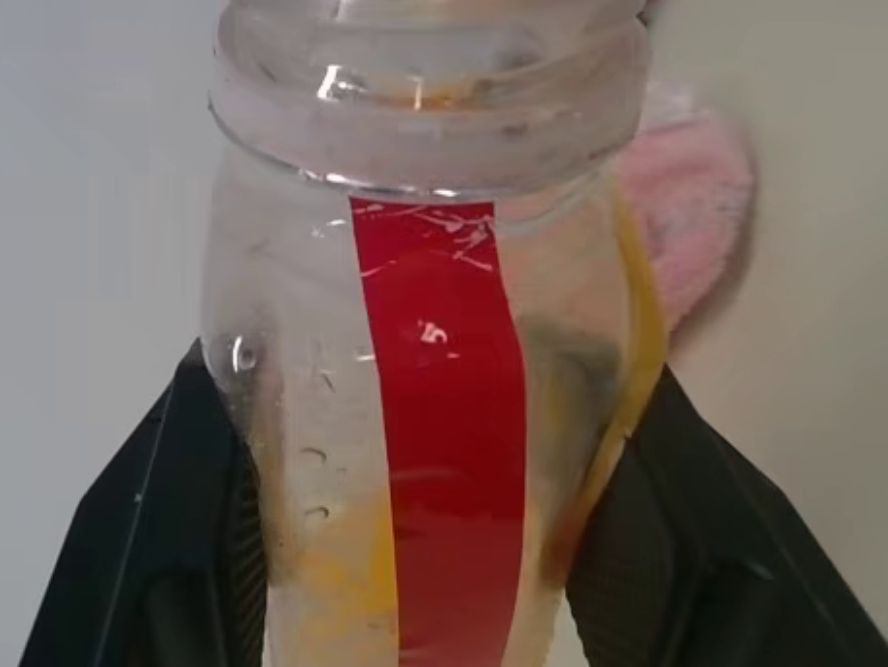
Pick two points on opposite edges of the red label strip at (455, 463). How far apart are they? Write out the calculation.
True size ≈ 1.2 cm
Opposite edges: (390, 468), (525, 458)
Apparent size = sqrt((525 - 390)^2 + (468 - 458)^2) = 135 px
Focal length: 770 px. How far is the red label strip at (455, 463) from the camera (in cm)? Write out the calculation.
Distance = focal length * true size / apparent size = 770 * 1.2 / 135 = 6.8 cm
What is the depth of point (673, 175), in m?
0.354
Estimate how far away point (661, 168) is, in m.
0.358
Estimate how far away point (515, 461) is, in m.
0.064
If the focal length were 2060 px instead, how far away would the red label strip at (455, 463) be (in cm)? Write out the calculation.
Distance = focal length * true size / apparent size = 2060 * 1.2 / 135 = 18.3 cm
